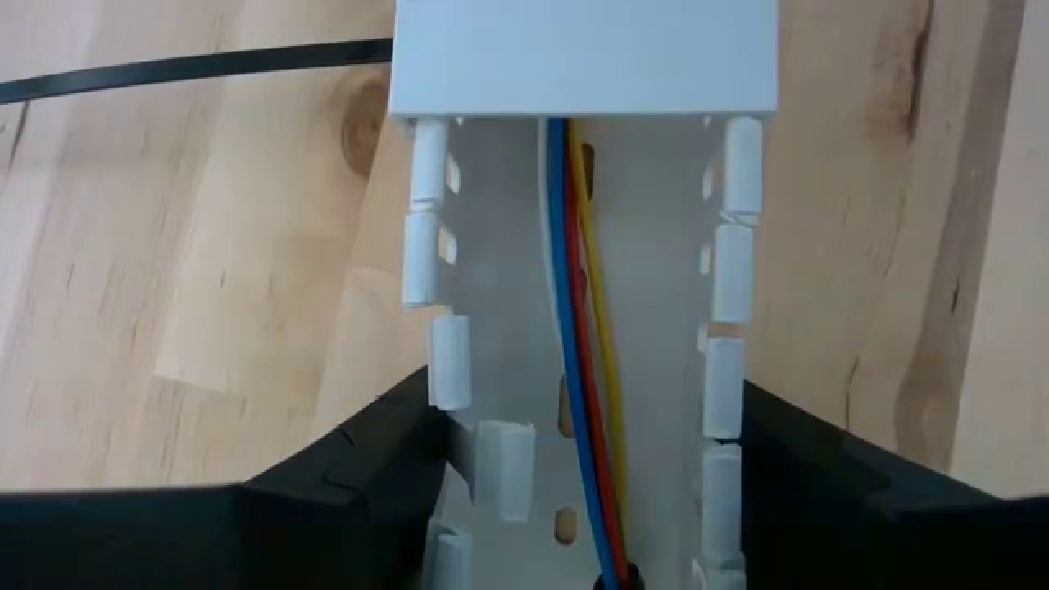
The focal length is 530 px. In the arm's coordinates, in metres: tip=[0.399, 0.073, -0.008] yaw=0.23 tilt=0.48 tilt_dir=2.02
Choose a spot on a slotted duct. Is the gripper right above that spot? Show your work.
Slotted duct: at (659, 263)
Spot straight below the gripper: (578, 393)
Offset right in the image ~ 0.016 m
Offset up in the image ~ 0.025 m
Image right, in the arm's axes = (cos(yaw), sin(yaw)) = (cos(0.23), sin(0.23)) = (0.974, 0.228)
Image up, in the arm's axes = (-sin(yaw), cos(yaw)) = (-0.228, 0.974)
Move = offset right * image right + offset up * image up = 0.016 * (0.974, 0.228) + 0.025 * (-0.228, 0.974) = (0.010, 0.028) m
Target = tip + move = (0.399, 0.073) + (0.010, 0.028) = (0.409, 0.101) m
Length of the move = sqrt(0.010**2 + 0.028**2) = 0.030 m
Lined up (within 0.02 m)? 0.030 >= 0.02, so no
